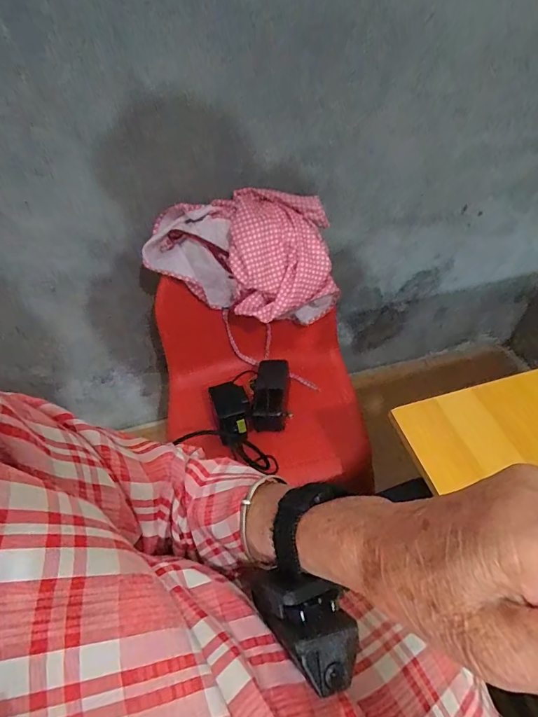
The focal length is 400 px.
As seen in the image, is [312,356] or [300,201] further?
[312,356]

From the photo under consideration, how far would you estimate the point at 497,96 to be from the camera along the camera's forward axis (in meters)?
0.65

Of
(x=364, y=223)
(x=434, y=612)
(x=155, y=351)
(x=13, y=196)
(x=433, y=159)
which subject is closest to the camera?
(x=434, y=612)

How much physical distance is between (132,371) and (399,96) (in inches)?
29.26

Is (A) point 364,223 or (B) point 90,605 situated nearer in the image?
(B) point 90,605

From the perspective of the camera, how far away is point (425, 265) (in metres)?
0.91

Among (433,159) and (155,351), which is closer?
(433,159)

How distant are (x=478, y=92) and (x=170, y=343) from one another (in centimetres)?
66.2

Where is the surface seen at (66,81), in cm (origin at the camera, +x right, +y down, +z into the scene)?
(-22.3, -30.6, 44.6)

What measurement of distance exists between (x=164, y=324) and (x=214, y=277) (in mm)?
131

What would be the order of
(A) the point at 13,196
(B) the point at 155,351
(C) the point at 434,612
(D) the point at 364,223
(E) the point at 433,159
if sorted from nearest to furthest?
(C) the point at 434,612, (A) the point at 13,196, (E) the point at 433,159, (D) the point at 364,223, (B) the point at 155,351

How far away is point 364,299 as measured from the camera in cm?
93.8

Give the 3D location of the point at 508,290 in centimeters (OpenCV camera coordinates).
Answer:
(60.1, -16.9, 101.1)

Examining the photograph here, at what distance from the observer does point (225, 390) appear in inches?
26.68

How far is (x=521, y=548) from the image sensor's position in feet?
0.39

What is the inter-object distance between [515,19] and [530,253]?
493 mm

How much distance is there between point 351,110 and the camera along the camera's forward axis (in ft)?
2.12

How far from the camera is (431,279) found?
3.101 feet

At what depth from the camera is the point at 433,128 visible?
68.7cm

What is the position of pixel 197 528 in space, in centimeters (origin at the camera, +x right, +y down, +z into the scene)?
(-4.7, 11.1, 26.4)

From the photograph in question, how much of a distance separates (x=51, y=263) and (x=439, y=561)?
2.499ft

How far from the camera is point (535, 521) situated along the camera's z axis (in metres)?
0.12

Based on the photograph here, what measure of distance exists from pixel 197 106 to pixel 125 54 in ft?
0.68
